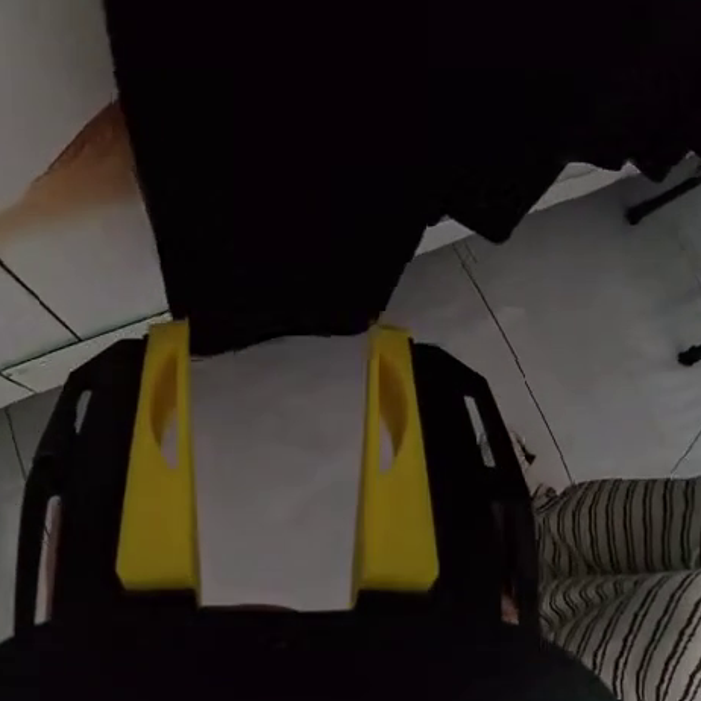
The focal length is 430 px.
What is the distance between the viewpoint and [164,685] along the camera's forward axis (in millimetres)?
41

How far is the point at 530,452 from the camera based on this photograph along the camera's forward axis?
0.745 meters

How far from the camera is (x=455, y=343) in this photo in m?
0.788

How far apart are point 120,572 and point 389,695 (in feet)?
0.145

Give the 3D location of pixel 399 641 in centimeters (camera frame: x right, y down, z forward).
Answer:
(0.8, 3.9, 5.1)

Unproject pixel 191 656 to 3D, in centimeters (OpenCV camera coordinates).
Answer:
(-1.9, 4.0, 4.5)

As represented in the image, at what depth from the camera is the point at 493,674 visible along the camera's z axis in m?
0.048

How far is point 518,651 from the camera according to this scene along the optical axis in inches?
2.01

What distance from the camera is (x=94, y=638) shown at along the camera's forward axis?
4.4 centimetres

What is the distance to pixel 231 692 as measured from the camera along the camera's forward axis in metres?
0.042

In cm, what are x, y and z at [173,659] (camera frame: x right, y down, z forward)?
(-2.1, 4.1, 4.4)

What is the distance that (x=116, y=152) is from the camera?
13.6 centimetres

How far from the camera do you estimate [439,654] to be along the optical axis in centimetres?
5.0
